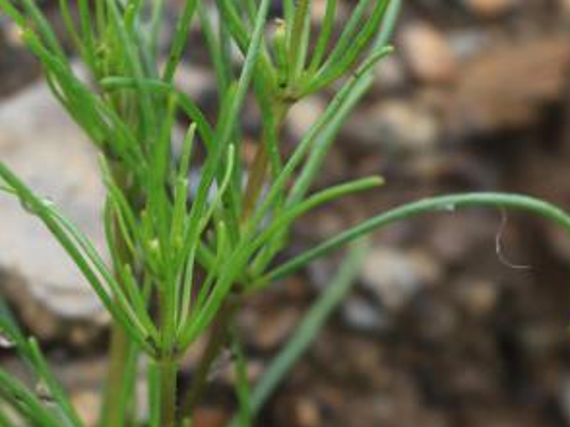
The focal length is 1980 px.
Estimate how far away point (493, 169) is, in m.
0.43
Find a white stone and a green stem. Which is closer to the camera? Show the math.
White stone: pixel (16, 228), depth ≈ 36.0 cm
Green stem: pixel (113, 400), depth ≈ 32.2 cm
Depths: 32.2 < 36.0
Closer to the camera: green stem
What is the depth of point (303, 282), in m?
0.39
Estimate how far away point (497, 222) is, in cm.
42.8
